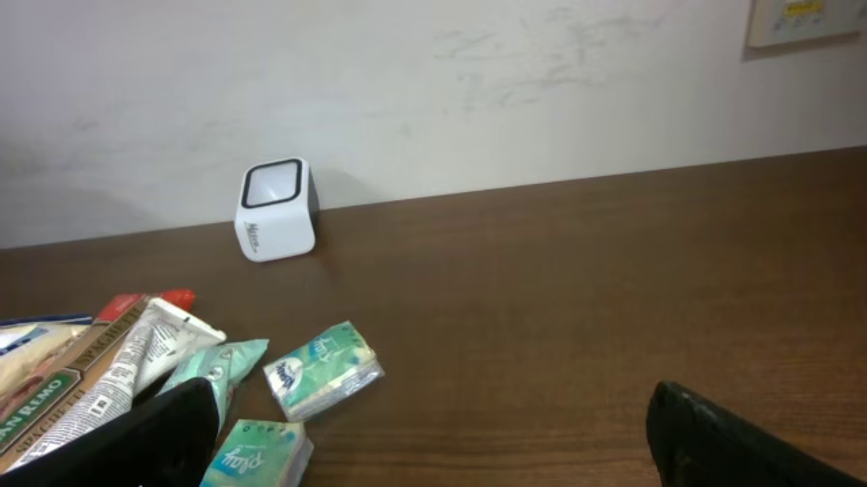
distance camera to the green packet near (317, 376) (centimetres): 31.2
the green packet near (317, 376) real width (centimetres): 4.9
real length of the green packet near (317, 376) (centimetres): 7.1
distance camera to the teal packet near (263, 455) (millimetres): 261
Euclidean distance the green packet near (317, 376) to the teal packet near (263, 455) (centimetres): 6.3
